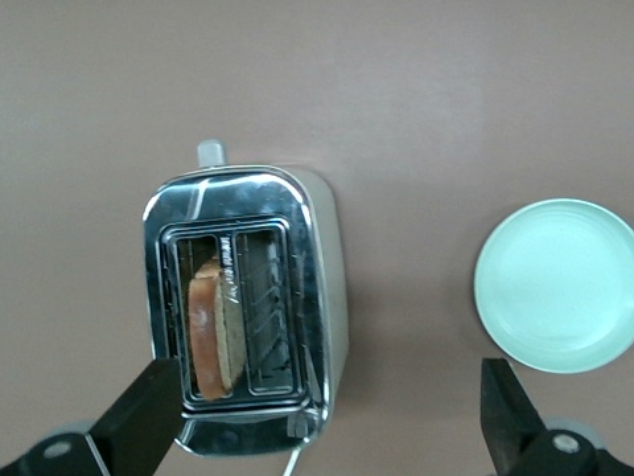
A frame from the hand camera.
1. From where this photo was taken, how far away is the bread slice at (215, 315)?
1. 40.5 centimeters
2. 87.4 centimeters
1. 40.5 centimeters
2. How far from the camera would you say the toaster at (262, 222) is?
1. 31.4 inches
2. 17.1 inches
2. 17.1 inches
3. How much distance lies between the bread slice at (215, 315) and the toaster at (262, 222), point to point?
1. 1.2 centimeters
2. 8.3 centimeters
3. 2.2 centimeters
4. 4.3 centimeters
2. 8.3 centimeters
